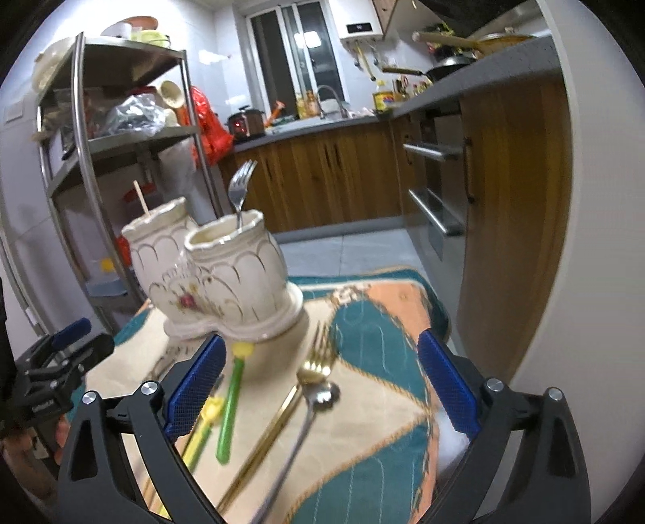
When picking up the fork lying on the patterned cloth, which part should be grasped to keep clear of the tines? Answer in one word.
Handle
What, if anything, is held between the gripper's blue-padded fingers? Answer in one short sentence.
The gripper is open and isn't holding anything.
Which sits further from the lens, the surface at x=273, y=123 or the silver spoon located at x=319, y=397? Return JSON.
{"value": "surface at x=273, y=123"}
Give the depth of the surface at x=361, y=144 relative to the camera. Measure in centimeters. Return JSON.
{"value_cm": 140.6}
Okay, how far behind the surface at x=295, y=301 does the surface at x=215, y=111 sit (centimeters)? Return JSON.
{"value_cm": 125.9}
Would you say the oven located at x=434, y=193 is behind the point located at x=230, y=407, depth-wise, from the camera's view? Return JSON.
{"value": true}
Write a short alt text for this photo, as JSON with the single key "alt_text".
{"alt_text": "Wide-angle view of a kitchen with cutlery and a white double utensil holder on a patterned cloth, seen between two gripper fingers"}
